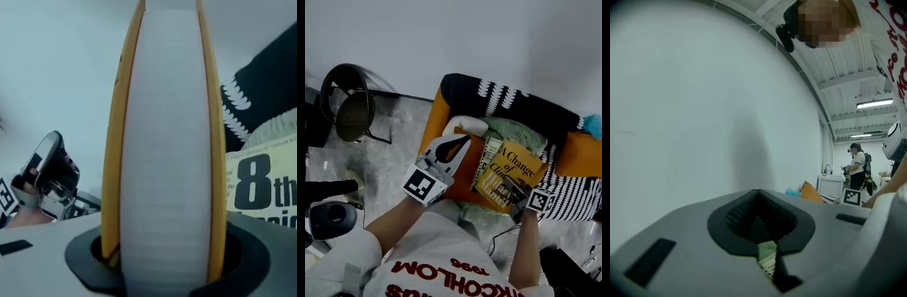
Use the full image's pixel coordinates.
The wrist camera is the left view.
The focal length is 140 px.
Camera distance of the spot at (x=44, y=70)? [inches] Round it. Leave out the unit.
22
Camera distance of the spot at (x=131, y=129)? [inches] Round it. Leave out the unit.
3
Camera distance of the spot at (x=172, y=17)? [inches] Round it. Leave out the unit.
3
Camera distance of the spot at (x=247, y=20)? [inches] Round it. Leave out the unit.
8
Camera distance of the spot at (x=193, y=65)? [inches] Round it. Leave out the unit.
3
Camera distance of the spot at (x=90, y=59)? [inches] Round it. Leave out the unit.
18
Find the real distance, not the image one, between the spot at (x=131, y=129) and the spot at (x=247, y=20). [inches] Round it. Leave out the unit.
16
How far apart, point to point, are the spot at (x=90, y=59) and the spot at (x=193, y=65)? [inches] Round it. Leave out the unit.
22
